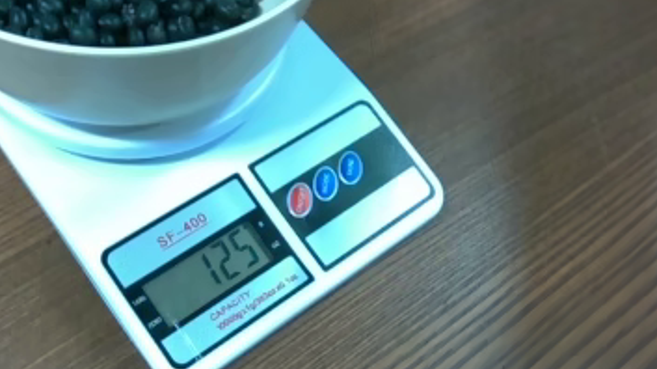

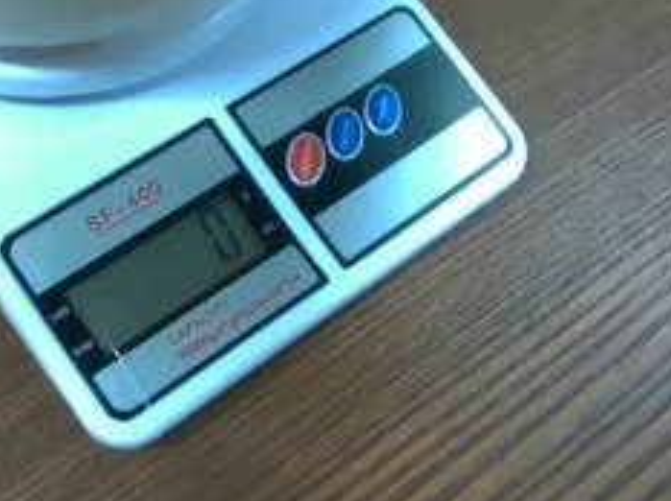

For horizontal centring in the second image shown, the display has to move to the right.
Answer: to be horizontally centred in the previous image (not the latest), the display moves right.
